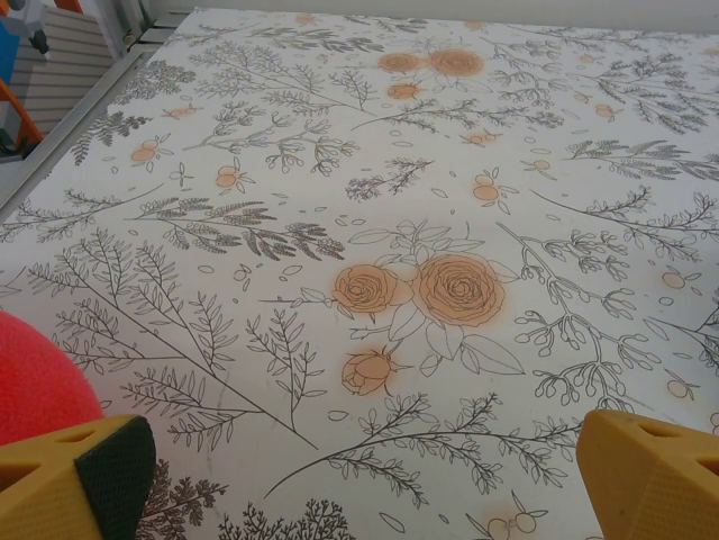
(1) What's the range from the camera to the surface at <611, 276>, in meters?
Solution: 0.200 meters
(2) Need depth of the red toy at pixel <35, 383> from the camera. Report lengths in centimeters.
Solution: 10.9 centimeters
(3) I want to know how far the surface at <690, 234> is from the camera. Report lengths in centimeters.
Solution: 21.5 centimeters
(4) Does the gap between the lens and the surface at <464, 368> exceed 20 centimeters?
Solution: No
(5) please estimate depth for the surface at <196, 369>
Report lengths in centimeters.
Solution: 17.4 centimeters
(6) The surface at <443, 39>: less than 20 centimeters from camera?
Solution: No
